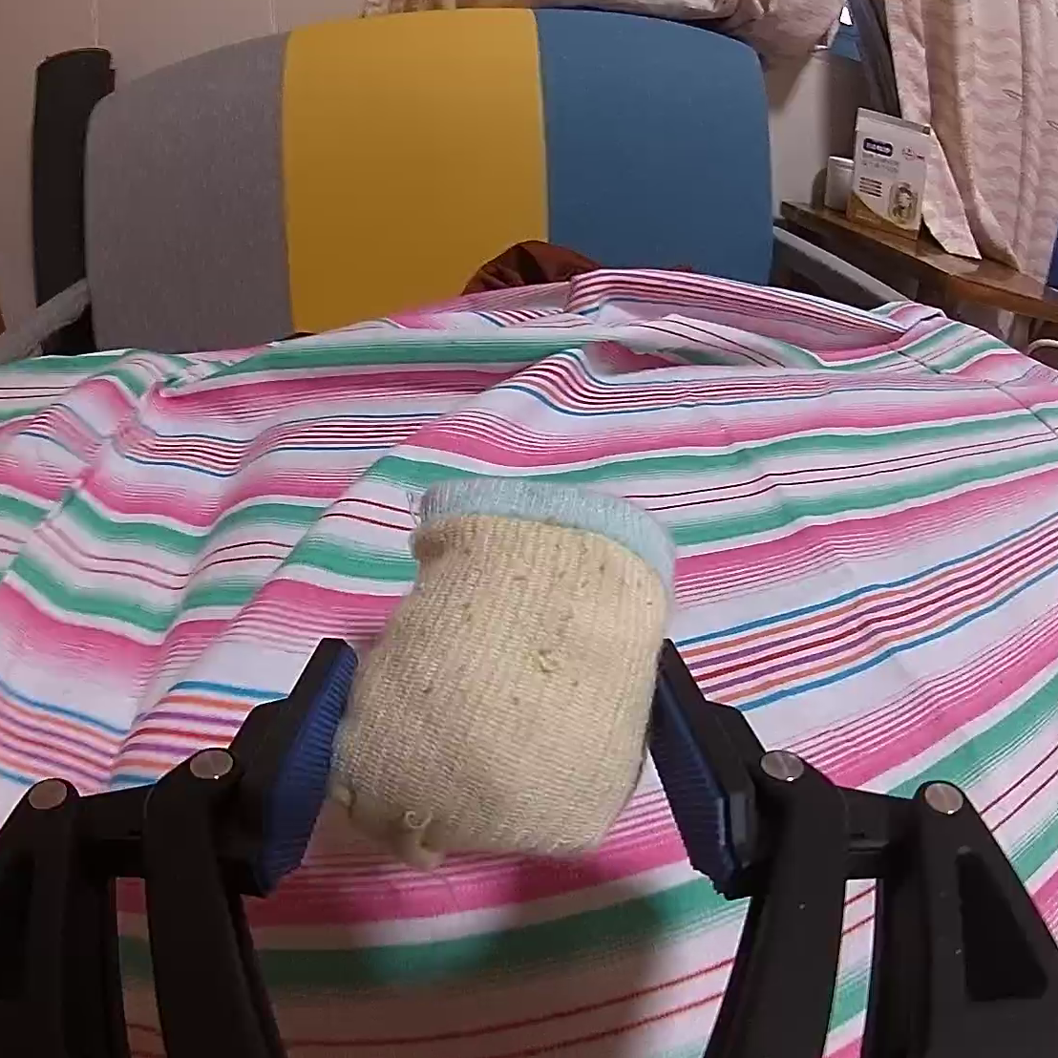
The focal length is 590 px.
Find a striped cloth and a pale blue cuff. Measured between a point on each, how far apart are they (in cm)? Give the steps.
Striped cloth: pixel (890, 590), depth: about 19.6 cm
Pale blue cuff: pixel (547, 507), depth: about 11.2 cm
Offset across the image: about 15.6 cm
Depth offset = 19.6 - 11.2 = 8.4 cm
Straight-line distance = sqrt(offset across the image^2 + depth offset^2) = sqrt(15.6^2 + 8.4^2) = 17.7 cm
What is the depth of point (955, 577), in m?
0.198
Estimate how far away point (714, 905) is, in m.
0.111
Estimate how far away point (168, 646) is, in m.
0.178
